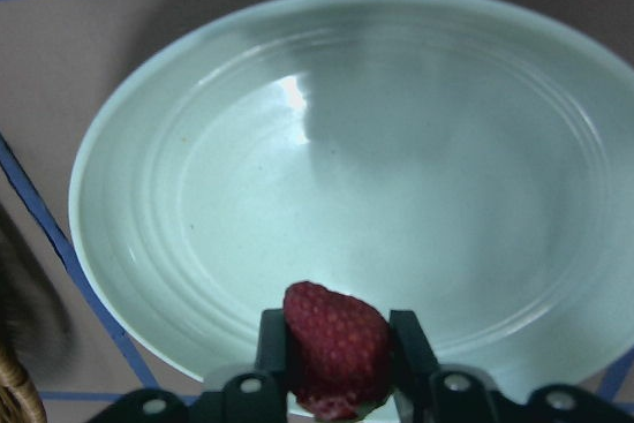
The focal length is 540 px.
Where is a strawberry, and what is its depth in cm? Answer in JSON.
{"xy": [340, 364], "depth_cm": 12.8}
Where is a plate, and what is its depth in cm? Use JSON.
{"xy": [439, 153], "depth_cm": 16.6}
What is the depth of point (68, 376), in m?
0.30
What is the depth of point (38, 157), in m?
0.19
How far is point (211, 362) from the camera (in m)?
0.23
